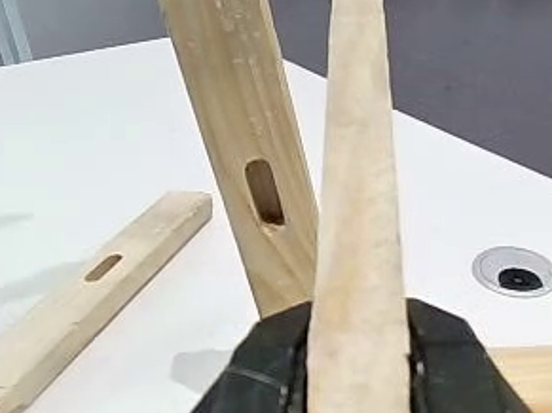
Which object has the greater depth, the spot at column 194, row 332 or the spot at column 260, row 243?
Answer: spot at column 194, row 332
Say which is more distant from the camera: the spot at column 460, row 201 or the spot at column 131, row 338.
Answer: spot at column 460, row 201
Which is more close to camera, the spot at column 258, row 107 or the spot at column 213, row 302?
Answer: spot at column 258, row 107
